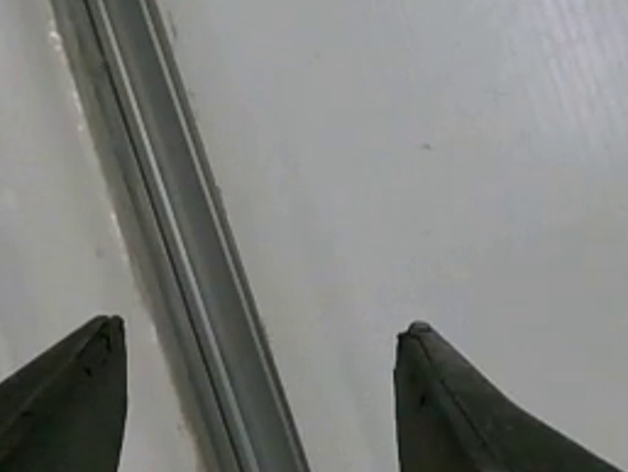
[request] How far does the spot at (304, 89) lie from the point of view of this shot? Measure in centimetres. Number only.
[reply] 36.6
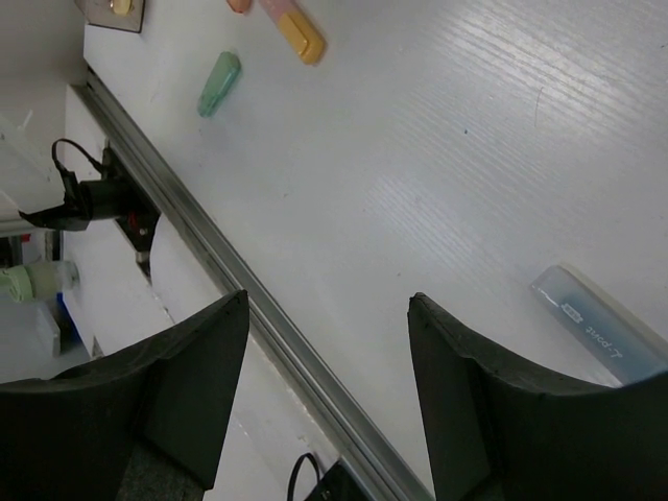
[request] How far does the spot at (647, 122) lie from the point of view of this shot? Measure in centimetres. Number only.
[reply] 20.5
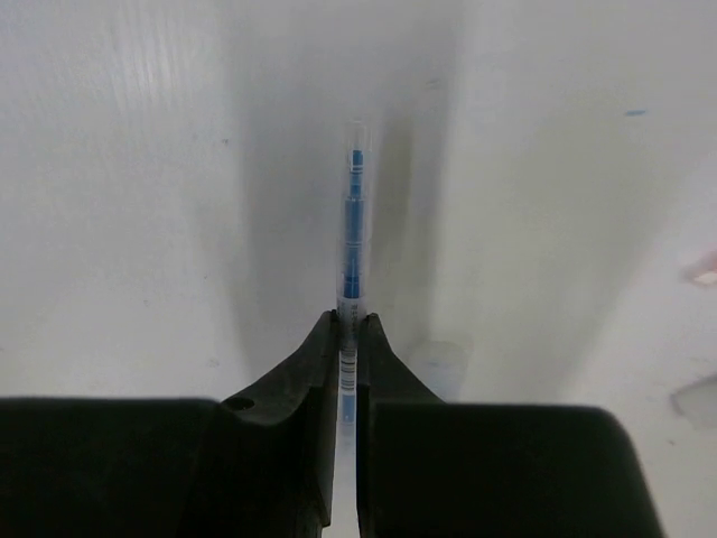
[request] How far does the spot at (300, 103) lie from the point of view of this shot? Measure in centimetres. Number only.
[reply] 12.0
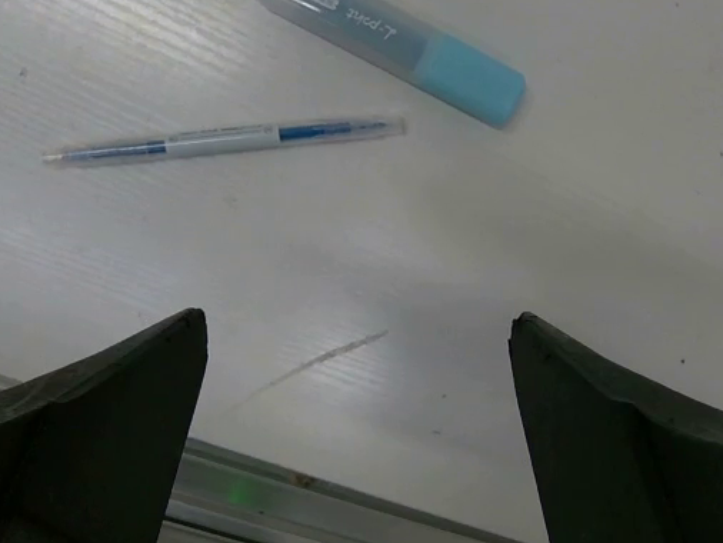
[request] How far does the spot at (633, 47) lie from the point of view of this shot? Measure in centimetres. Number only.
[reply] 24.1
